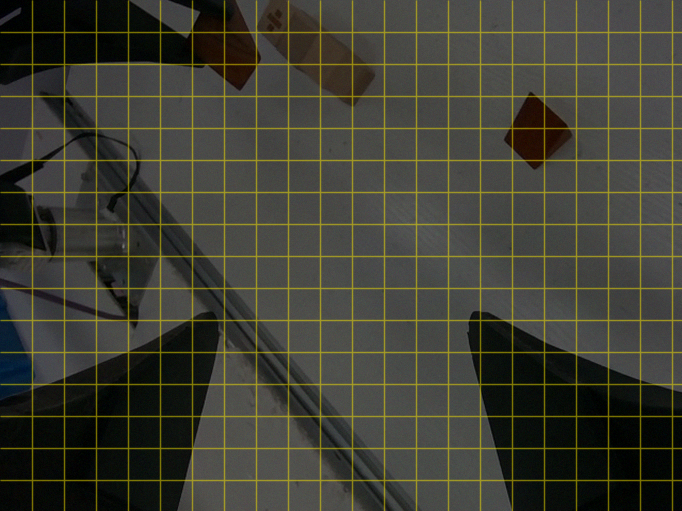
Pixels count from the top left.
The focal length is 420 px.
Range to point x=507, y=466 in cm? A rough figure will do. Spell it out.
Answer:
Eleven centimetres.
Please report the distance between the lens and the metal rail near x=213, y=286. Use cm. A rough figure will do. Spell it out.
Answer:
Forty-four centimetres.
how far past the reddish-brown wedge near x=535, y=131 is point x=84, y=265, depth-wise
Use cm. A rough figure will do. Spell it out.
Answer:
Thirty-four centimetres.
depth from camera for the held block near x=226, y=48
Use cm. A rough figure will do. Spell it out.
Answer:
Twenty-six centimetres.
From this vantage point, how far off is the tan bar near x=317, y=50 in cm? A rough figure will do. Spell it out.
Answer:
Thirty centimetres.
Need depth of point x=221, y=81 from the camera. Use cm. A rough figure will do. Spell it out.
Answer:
Forty-two centimetres.
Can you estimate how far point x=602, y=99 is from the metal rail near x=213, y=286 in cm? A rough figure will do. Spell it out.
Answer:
Thirty-seven centimetres.
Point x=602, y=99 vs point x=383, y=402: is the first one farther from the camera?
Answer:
No.
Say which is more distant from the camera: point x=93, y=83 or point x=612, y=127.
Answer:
Point x=93, y=83.
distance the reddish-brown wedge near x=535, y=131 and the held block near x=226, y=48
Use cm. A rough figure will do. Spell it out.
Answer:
Twenty centimetres.
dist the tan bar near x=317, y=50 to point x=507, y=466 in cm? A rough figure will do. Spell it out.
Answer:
Twenty-eight centimetres.
